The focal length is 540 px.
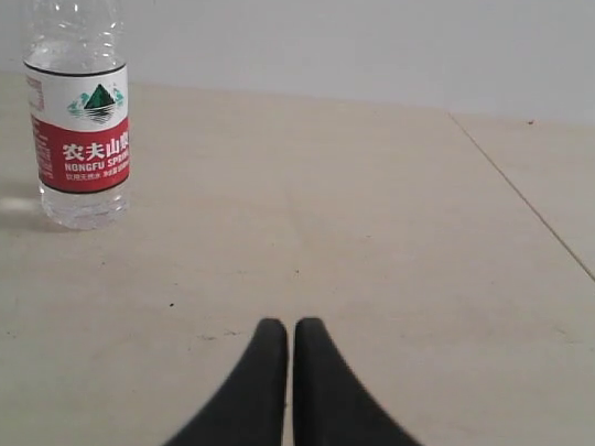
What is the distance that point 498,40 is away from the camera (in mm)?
650

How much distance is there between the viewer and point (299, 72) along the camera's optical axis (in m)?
0.653

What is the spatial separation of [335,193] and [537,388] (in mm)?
234

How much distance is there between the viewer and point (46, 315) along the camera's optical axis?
0.339m

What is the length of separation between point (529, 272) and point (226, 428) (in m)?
0.415

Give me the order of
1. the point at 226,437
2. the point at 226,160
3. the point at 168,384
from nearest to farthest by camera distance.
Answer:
the point at 226,437, the point at 168,384, the point at 226,160

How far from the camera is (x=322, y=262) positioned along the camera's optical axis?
1.357ft

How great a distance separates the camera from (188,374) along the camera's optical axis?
316 millimetres

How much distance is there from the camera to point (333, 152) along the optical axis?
567 millimetres

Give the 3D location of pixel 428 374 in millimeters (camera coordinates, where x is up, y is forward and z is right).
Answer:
(-94, 338, 81)

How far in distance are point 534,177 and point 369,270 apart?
0.892 ft

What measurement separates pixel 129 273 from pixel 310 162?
0.230 metres

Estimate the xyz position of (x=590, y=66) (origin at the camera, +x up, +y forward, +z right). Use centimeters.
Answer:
(19.7, 68.3, 36.8)

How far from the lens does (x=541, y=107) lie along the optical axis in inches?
28.02

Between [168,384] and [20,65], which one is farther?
[20,65]

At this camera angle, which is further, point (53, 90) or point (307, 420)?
point (53, 90)

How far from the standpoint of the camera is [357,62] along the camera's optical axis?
0.652m

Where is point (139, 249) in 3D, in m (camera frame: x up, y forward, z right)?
(-0.019, 0.399, -0.115)

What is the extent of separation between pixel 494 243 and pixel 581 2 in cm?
35.9

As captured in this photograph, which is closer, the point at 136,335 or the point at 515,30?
the point at 136,335

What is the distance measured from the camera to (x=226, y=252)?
40.8 centimetres

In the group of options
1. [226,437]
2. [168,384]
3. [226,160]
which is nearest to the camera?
[226,437]
